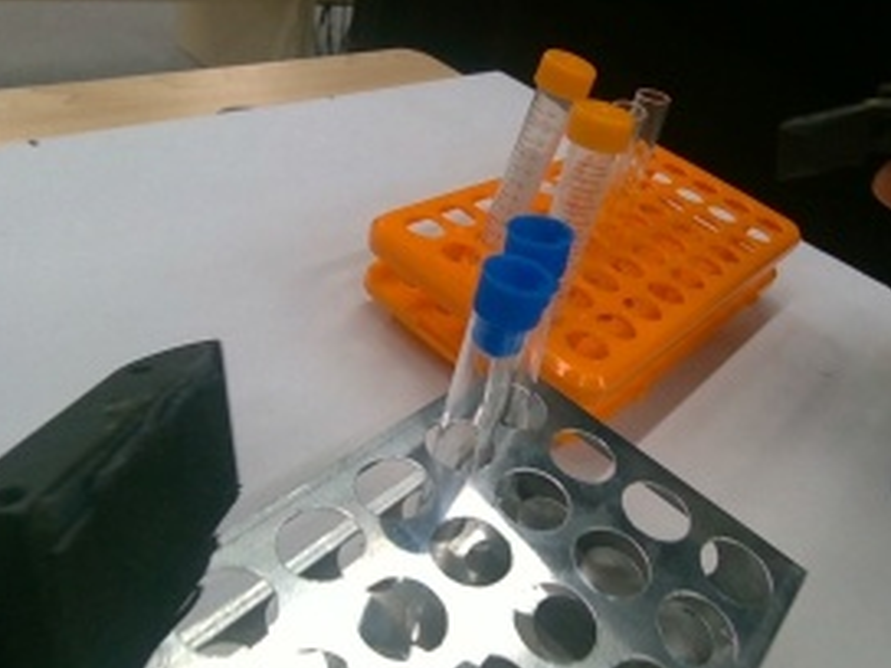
Relative to the cap at (512,283), is the orange rack at (686,247) on the left or the right in the image? Answer: Right.
Would the robot find the cap at (512,283) too wide for its fingers, which open to 2.8 cm? Answer: No.
Would carrying the cap at (512,283) to the orange rack at (686,247) move it farther from the camera or closer to the camera? Answer: Farther.
